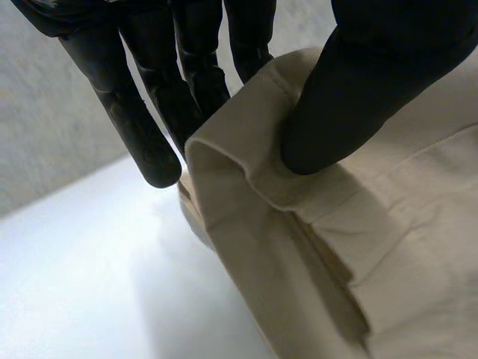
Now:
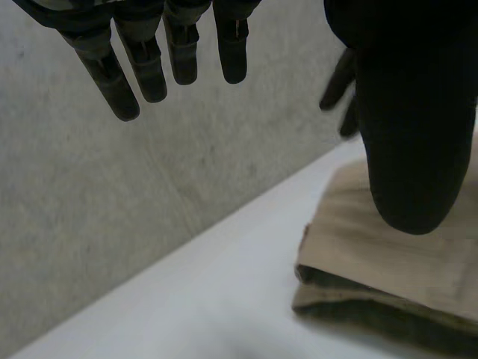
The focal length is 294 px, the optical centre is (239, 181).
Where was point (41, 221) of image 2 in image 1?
[24, 92]
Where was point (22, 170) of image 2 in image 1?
out of view
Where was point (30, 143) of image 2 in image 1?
out of view
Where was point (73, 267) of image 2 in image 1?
[61, 142]
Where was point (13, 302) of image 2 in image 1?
[4, 168]
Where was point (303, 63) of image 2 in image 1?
out of view
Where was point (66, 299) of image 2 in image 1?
[56, 172]
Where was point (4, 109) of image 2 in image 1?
out of view
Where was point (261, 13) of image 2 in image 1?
out of view
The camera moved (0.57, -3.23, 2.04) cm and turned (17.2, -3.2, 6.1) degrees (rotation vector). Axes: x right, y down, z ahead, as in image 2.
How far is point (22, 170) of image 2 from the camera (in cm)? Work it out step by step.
Match in image 1: out of view, so can't triangulate
Estimated depth: about 54.5 cm
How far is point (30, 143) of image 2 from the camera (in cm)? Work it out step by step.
Match in image 1: out of view, so can't triangulate
Estimated depth: about 55.2 cm
